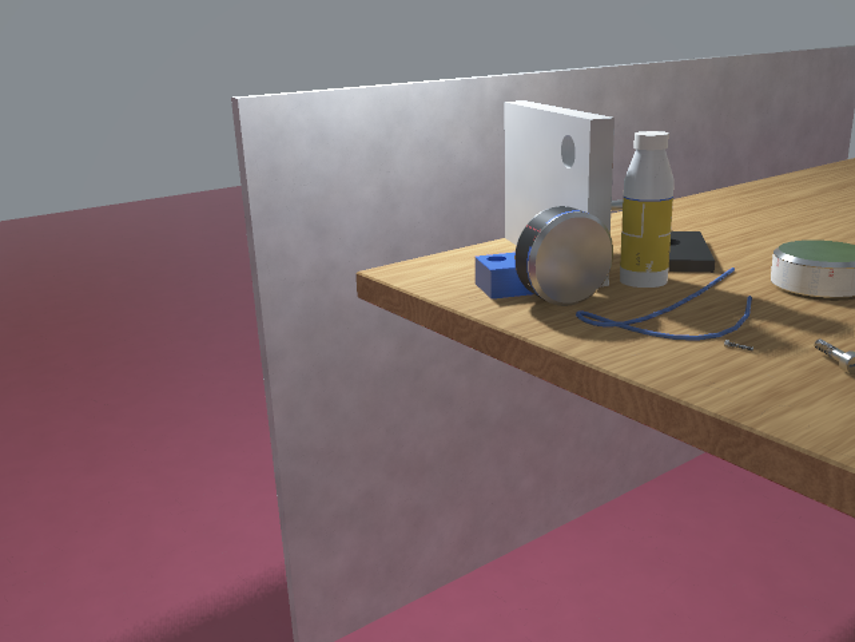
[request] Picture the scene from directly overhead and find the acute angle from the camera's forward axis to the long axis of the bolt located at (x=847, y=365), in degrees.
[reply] 9
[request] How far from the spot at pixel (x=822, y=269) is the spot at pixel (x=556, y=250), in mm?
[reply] 231
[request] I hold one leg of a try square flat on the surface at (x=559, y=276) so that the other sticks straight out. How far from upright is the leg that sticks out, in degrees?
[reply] 90
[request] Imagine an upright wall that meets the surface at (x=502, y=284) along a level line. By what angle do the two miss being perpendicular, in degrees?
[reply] 90
